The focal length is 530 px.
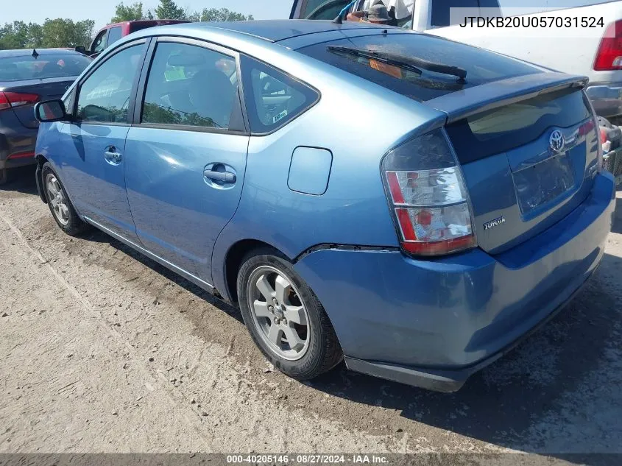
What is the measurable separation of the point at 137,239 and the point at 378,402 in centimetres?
201

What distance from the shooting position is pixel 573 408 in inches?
96.4

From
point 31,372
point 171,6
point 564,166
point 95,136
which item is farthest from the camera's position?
point 171,6

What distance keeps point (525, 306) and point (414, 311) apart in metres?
0.52

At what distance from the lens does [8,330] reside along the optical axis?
3443mm

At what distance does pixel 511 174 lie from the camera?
85.0 inches

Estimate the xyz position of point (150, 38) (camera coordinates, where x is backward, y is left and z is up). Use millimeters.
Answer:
(-3422, 1027, 1243)

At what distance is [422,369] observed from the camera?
2.20 meters

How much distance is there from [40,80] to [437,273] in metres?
6.30

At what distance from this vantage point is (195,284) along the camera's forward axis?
3557 millimetres

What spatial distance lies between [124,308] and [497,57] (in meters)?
2.80

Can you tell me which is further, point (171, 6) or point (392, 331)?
point (171, 6)

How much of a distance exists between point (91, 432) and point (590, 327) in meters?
2.70

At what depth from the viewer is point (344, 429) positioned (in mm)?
2443

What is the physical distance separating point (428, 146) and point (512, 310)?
0.76 m

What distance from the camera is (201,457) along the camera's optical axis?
235cm

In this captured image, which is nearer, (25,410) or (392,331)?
(392,331)

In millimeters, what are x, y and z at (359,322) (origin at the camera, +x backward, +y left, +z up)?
(-2250, -204, -378)

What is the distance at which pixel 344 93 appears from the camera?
7.43 feet

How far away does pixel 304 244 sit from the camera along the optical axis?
229cm

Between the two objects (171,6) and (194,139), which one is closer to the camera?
(194,139)

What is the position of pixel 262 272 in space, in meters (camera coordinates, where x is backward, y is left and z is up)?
(-2.69, 0.24, -0.20)

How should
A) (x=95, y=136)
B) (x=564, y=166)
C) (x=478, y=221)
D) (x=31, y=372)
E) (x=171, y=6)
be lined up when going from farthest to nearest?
(x=171, y=6), (x=95, y=136), (x=31, y=372), (x=564, y=166), (x=478, y=221)
